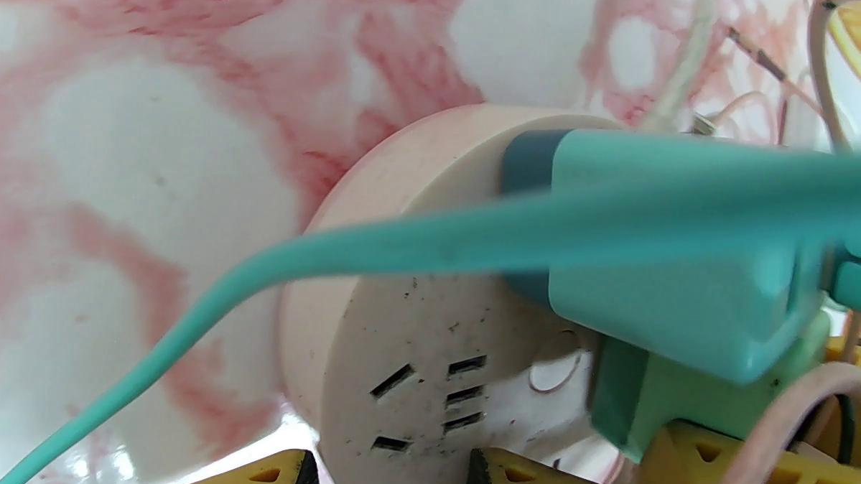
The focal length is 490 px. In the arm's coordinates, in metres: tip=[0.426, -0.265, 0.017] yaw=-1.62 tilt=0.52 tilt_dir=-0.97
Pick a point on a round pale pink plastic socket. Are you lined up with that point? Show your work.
Round pale pink plastic socket: at (401, 363)
Spot straight below the gripper: (361, 454)
Error right in the image: about 0.003 m
Error up in the image: about 0.025 m
Image right, in the arm's axes = (cos(yaw), sin(yaw)) = (cos(-1.62), sin(-1.62)) = (-0.049, -0.999)
Image up, in the arm's axes = (-sin(yaw), cos(yaw)) = (0.999, -0.049)
Move = error right * image right + error up * image up = 0.003 * (-0.049, -0.999) + 0.025 * (0.999, -0.049) = (0.025, -0.004) m
Goal = tip + move = (0.426, -0.265) + (0.025, -0.004) = (0.451, -0.269) m
Distance to move = sqrt(0.025^2 + (-0.004)^2) = 0.025 m
Lined up (within 0.02 m)? 0.025 >= 0.02, so no
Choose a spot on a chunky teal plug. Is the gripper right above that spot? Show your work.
Chunky teal plug: at (660, 268)
Spot straight below the gripper: (361, 454)
Error right in the image: about 0.025 m
Error up in the image: about 0.046 m
Image right, in the arm's axes = (cos(yaw), sin(yaw)) = (cos(-1.62), sin(-1.62)) = (-0.049, -0.999)
Image up, in the arm's axes = (-sin(yaw), cos(yaw)) = (0.999, -0.049)
Move = error right * image right + error up * image up = 0.025 * (-0.049, -0.999) + 0.046 * (0.999, -0.049) = (0.045, -0.027) m
Goal = tip + move = (0.426, -0.265) + (0.045, -0.027) = (0.471, -0.292) m
Distance to move = sqrt(0.045^2 + (-0.027)^2) = 0.052 m
Lined up (within 0.02 m)? 0.052 >= 0.02, so no
